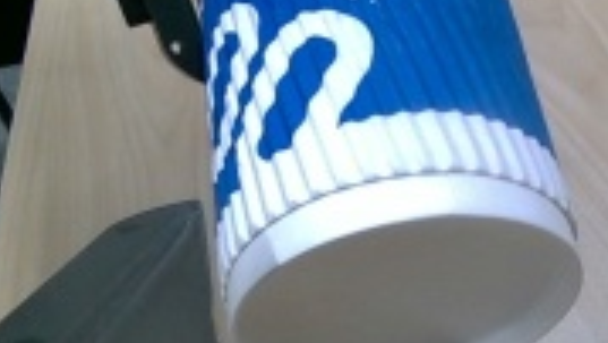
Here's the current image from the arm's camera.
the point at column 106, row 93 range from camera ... 36.7 centimetres
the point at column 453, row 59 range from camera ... 10.9 centimetres
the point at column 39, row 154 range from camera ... 33.8 centimetres
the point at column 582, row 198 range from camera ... 24.6 centimetres
